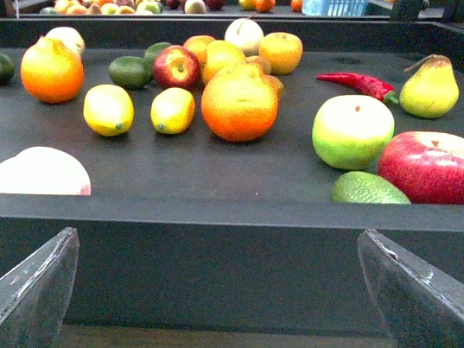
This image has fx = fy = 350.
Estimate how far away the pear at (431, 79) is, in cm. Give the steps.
Real size ~ 9.4 cm
Endpoints: (425, 117), (436, 54)
Size in the image = sqrt((436 - 425)**2 + (117 - 54)**2) = 64 px
Depth = focal length * real size / size in the image = 350 * 9.4 / 64 = 51.4 cm
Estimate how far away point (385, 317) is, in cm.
8.8
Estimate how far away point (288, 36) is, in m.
0.675
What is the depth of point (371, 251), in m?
0.094
